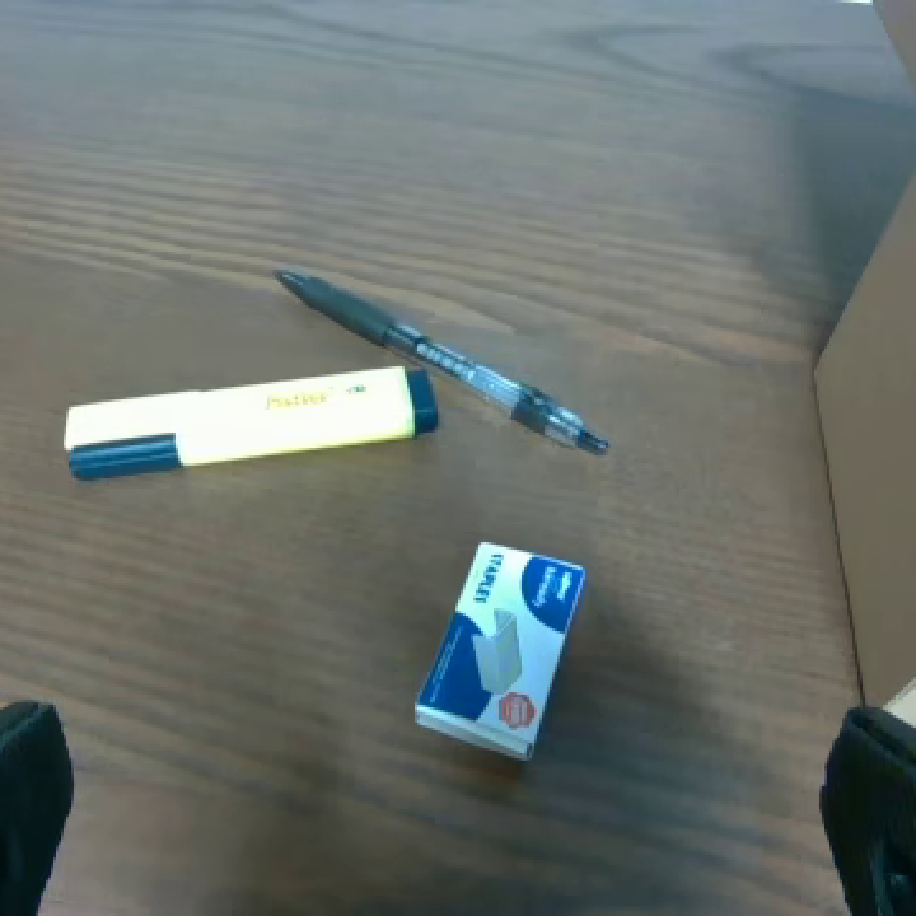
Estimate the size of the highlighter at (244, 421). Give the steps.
Real span ~ 11.5 cm
Edge pixels: (67, 445), (433, 397)
Span in the image = sqrt((433 - 67)**2 + (445 - 397)**2) = 369 px
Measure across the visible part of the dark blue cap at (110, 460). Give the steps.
Real span ~ 3.2 cm
Edge pixels: (69, 466), (175, 451)
Span in the image = sqrt((175 - 69)**2 + (466 - 451)**2) = 107 px
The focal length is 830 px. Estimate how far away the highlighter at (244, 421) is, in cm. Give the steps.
Distance = focal length * real span / span in the image = 830 * 11.5 / 369 = 25.9 cm
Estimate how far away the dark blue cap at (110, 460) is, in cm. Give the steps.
Distance = focal length * real span / span in the image = 830 * 3.2 / 107 = 24.8 cm
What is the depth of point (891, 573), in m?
0.216
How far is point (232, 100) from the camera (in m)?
0.412
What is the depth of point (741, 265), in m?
0.339
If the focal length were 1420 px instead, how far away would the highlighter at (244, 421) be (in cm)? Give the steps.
Distance = focal length * real span / span in the image = 1420 * 11.5 / 369 = 44.3 cm
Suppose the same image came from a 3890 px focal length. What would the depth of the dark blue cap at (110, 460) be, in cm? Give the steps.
Distance = focal length * real span / span in the image = 3890 * 3.2 / 107 = 116.3 cm
